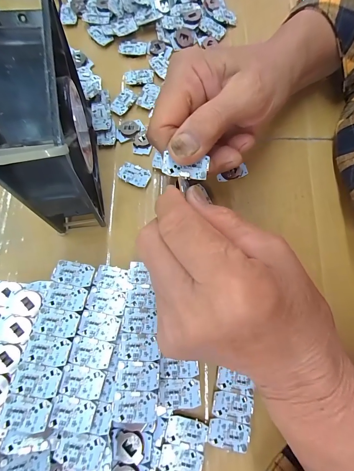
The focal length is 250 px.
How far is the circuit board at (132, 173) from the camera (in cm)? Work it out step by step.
Endpoints: (119, 168), (149, 181)
True size ≈ 3.1 cm
Size in pixels = √((149 - 119)² + (181 - 168)²) = 33 px
Depth = focal length · true size / size in pixels = 250 · 3.1 / 33 = 23.5 cm
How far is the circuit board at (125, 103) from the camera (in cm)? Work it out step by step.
Endpoints: (133, 91), (114, 113)
True size ≈ 2.9 cm
Size in pixels = √((133 - 114)² + (113 - 91)²) = 29 px
Depth = focal length · true size / size in pixels = 250 · 2.9 / 29 = 25.0 cm
